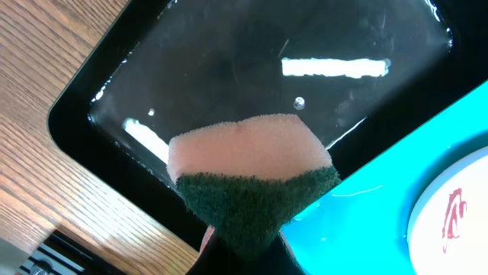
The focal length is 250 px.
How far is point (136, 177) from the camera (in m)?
0.217
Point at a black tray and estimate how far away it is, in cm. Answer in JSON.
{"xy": [456, 73], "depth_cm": 17.3}
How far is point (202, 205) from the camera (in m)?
0.068
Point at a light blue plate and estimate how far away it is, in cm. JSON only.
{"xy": [346, 235], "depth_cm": 25.5}
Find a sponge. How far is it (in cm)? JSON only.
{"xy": [252, 170], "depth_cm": 6.8}
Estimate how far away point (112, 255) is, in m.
0.281
